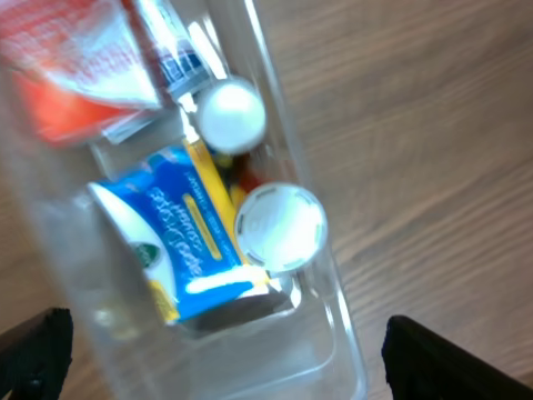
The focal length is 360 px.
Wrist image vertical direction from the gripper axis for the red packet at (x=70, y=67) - Up
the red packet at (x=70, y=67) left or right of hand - Left
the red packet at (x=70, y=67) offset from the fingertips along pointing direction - 4.6 inches
